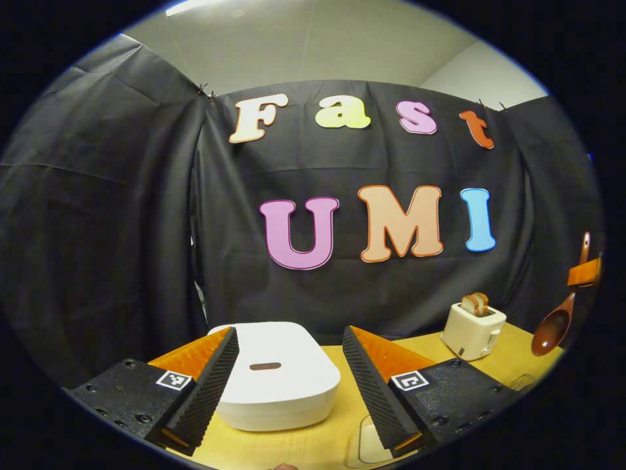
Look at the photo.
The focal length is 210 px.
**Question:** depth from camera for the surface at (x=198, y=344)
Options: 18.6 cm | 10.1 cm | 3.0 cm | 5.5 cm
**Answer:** 10.1 cm

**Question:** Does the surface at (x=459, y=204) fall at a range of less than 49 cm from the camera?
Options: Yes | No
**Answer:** No

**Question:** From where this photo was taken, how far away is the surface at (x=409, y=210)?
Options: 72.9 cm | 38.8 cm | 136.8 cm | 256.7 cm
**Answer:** 72.9 cm

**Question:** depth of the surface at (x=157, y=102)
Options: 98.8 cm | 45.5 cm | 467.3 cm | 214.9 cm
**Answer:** 45.5 cm

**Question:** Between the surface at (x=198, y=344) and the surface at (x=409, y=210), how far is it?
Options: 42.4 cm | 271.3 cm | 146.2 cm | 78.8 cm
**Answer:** 78.8 cm

